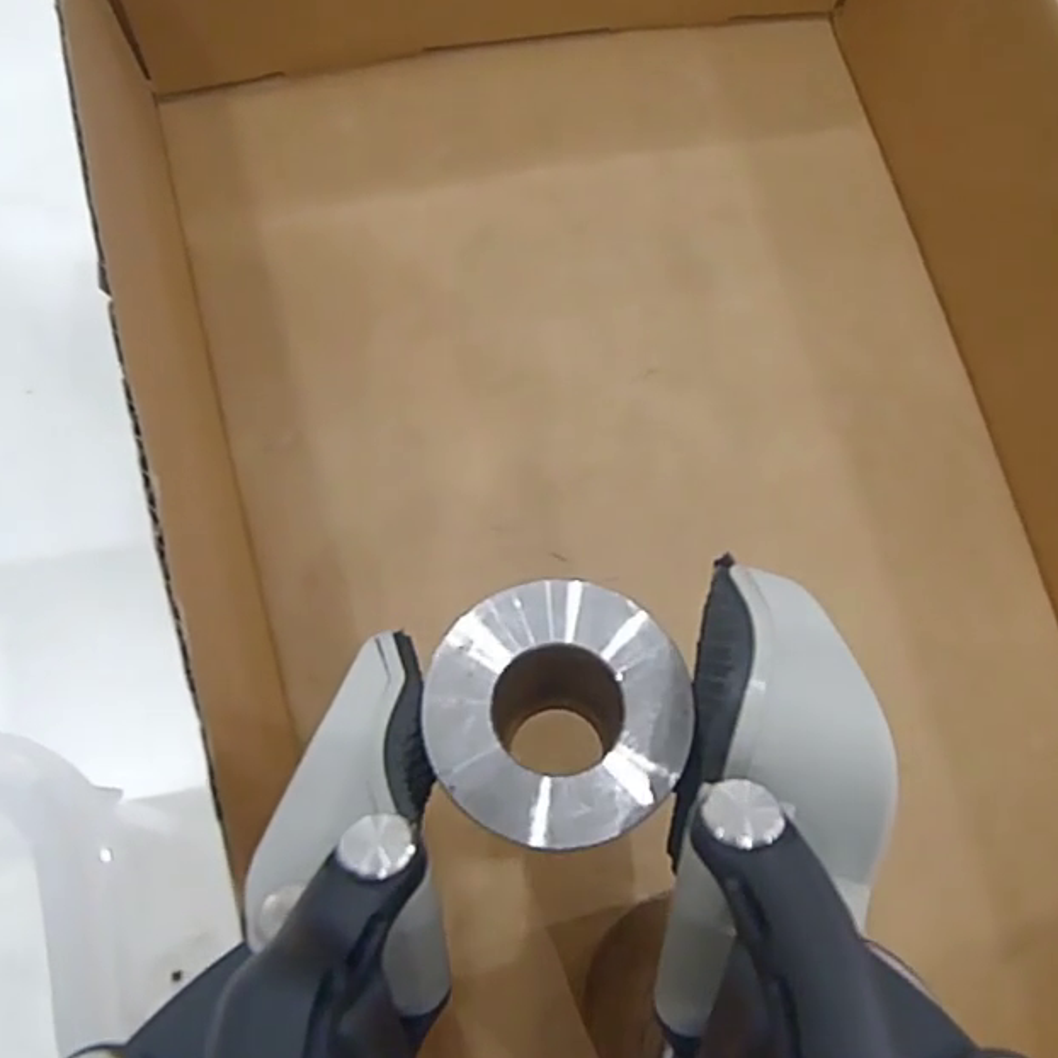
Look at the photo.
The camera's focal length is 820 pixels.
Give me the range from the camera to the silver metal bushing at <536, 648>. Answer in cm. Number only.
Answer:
11.5
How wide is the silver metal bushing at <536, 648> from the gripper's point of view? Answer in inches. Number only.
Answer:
1.4
